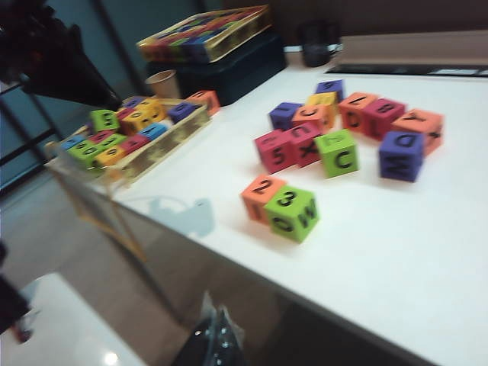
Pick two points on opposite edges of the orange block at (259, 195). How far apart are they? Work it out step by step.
Physical size ≈ 6.7 cm
Opposite edges: (250, 217), (268, 176)
Apparent size = √((268 − 250)² + (217 − 176)²) = 45 px
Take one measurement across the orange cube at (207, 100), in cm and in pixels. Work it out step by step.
Physical size ≈ 6.7 cm
Opposite edges: (196, 92), (219, 108)
Apparent size = √((219 − 196)² + (108 − 92)²) = 28 px
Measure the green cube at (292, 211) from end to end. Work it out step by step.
Physical size ≈ 7.3 cm
Opposite edges: (267, 202), (316, 221)
Apparent size = √((316 − 267)² + (221 − 202)²) = 53 px
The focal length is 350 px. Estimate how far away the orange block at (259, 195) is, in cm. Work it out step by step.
Distance from the camera = focal length × physical size / apparent size = 350 × 6.7 / 45 = 52.1 cm
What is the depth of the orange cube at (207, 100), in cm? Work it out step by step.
Distance from the camera = focal length × physical size / apparent size = 350 × 6.7 / 28 = 83.8 cm
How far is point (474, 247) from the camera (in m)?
0.385
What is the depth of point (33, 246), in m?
1.979
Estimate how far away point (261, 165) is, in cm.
62.8
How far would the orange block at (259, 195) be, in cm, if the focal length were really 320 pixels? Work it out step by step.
Distance from the camera = focal length × physical size / apparent size = 320 × 6.7 / 45 = 47.6 cm
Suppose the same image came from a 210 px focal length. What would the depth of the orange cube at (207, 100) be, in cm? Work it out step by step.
Distance from the camera = focal length × physical size / apparent size = 210 × 6.7 / 28 = 50.2 cm
